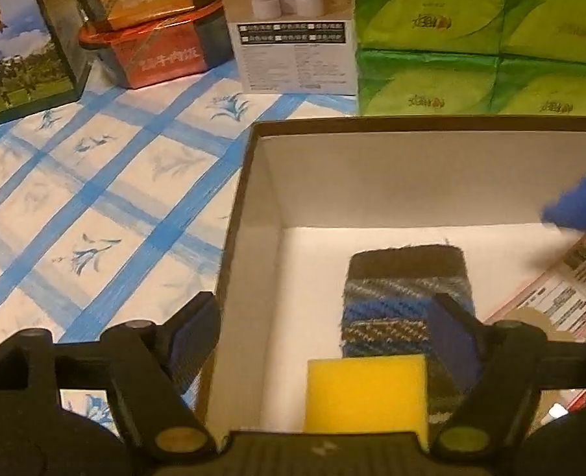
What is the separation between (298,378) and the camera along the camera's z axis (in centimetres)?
32.9

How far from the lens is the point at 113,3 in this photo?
1.527ft

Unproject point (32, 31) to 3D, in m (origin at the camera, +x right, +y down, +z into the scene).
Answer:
(-0.316, -0.235, 0.479)

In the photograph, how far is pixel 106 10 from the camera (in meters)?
0.472

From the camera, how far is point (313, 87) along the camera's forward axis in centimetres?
50.0

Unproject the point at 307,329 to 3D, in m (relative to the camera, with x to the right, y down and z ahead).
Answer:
(0.010, 0.067, 0.349)

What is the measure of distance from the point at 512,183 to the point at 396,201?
8.8 cm

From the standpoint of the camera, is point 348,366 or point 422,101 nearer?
point 348,366

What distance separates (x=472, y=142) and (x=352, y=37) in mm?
167

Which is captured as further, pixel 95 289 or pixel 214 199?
pixel 214 199

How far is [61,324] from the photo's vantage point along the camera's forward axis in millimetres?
374

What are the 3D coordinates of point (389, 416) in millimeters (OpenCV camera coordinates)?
(52, 101, 254)

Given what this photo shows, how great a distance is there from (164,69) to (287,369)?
0.392 metres

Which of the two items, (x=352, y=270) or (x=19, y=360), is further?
(x=352, y=270)

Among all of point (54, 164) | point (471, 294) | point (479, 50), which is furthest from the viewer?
point (54, 164)

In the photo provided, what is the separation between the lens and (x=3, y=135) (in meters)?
0.553

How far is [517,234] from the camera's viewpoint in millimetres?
363

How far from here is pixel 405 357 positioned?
270 millimetres

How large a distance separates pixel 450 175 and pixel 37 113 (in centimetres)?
52.8

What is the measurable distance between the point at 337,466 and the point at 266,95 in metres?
0.494

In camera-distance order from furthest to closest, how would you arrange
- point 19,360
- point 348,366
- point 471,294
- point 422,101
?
1. point 422,101
2. point 471,294
3. point 348,366
4. point 19,360

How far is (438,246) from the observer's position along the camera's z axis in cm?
34.1

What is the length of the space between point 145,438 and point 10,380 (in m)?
0.038
